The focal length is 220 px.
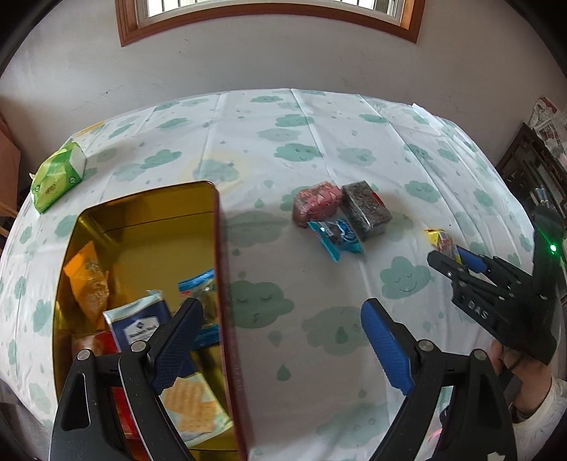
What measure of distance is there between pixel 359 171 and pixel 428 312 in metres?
0.200

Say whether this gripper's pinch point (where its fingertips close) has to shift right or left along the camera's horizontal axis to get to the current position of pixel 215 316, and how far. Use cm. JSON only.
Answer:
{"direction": "left", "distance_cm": 5.3}

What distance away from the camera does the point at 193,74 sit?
0.802 m

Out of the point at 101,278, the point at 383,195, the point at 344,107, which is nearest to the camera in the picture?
the point at 101,278

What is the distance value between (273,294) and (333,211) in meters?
0.106

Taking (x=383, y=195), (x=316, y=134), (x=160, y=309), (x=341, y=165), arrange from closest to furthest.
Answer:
1. (x=160, y=309)
2. (x=383, y=195)
3. (x=341, y=165)
4. (x=316, y=134)

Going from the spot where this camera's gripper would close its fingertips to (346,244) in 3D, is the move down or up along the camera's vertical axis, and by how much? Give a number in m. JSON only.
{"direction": "up", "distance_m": 0.032}

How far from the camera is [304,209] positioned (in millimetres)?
200

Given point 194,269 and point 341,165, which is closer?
point 194,269

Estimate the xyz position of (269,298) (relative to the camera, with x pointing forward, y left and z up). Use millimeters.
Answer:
(185, 11, -50)

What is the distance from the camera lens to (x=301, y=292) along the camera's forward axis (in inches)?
7.44

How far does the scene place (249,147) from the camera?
293 millimetres

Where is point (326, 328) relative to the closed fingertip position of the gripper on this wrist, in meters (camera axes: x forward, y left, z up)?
(0.042, -0.038, -0.039)

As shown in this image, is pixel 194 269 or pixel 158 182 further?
pixel 158 182

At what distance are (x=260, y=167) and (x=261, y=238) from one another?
0.107 meters

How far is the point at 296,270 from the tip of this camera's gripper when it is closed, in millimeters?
71

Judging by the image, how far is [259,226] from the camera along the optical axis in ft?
0.733

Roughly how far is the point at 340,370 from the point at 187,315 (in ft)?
0.432

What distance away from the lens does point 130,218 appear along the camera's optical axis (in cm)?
20.4

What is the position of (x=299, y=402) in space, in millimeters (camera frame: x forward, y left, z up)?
(139, -14, -128)

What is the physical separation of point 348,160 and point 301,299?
0.690 feet

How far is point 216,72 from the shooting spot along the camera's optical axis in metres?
0.816

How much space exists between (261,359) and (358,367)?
8.2cm

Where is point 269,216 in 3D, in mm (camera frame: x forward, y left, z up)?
(230, 14, 26)

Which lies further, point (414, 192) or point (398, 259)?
point (414, 192)

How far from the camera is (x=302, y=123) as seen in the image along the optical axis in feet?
1.110

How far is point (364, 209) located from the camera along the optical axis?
0.207 meters
